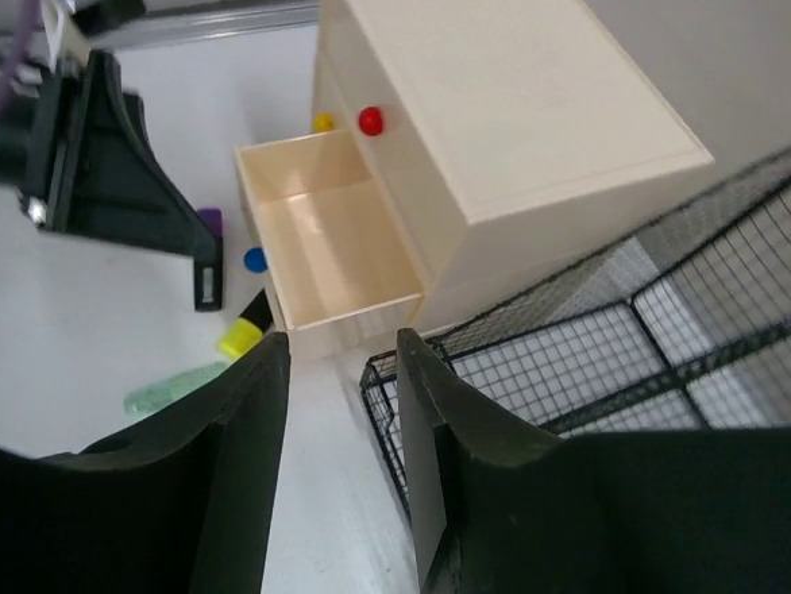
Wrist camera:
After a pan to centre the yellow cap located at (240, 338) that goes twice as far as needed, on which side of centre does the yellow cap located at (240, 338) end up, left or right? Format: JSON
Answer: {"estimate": "right"}
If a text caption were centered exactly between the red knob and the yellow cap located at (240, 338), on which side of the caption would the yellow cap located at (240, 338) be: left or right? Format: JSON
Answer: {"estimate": "left"}
